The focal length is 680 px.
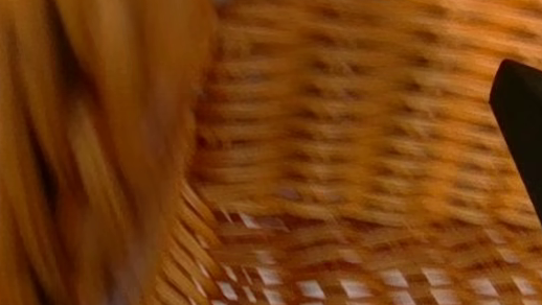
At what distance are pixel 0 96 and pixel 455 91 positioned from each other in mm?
109

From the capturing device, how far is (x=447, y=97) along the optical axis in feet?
0.572

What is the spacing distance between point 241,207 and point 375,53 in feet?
0.172

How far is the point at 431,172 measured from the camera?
0.614 feet

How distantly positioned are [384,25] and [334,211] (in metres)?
0.055

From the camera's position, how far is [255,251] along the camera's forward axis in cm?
18.4

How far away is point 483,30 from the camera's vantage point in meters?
0.167

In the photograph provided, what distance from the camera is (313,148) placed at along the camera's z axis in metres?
0.175

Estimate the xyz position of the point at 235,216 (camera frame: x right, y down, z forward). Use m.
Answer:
(-0.010, 0.017, 0.180)

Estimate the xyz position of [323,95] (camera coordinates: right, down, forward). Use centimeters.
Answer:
(1.2, -1.4, 16.6)

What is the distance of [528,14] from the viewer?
16.7cm

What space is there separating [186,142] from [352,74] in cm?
4.3

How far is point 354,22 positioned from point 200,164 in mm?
50

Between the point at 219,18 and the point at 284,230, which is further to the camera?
the point at 284,230

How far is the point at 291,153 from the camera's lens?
174 millimetres

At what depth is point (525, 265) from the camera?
0.674 ft

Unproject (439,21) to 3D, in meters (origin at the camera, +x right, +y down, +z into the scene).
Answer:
(0.039, -0.031, 0.163)

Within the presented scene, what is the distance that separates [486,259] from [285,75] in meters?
0.088

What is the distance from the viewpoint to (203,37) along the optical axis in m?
0.147
